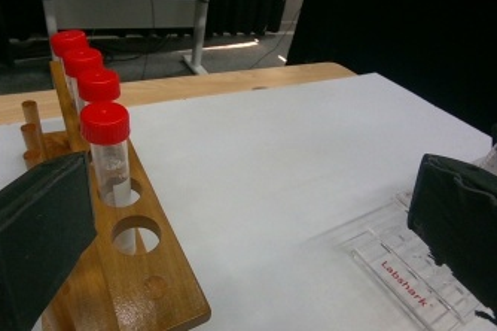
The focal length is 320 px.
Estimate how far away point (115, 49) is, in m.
1.97
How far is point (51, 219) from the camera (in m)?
0.07
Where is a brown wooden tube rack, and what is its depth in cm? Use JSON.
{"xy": [124, 291], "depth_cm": 12.8}
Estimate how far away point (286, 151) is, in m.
0.37
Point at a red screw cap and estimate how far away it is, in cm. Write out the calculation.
Location: (104, 118)
Opposite edges: (81, 123), (128, 123)
Size in pixels = 128 - 81 = 47 px
Actual size ≈ 2.0 cm
Depth = focal length * actual size / size in pixels = 320 * 2.0 / 47 = 13.6 cm
